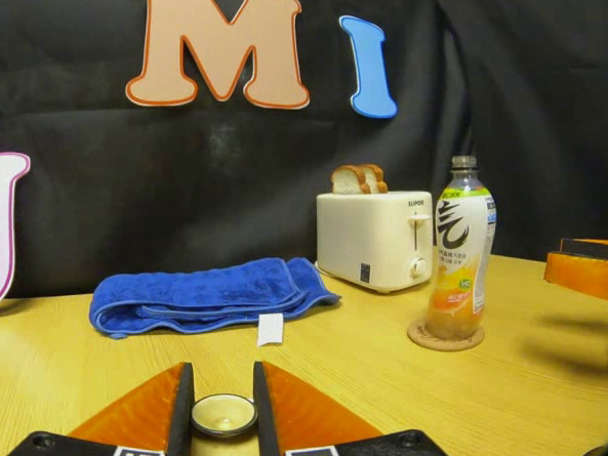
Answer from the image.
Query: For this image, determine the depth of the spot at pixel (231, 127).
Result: It's about 57.3 cm away.
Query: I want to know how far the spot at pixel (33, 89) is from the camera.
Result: That's 36.0 cm.
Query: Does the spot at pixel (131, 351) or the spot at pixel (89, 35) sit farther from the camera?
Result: The spot at pixel (89, 35) sits farther back.
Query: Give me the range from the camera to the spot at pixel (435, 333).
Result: Depth: 35.7 cm.
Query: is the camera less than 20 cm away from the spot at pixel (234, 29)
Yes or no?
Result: No.
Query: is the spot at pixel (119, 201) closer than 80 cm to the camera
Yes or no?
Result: Yes.
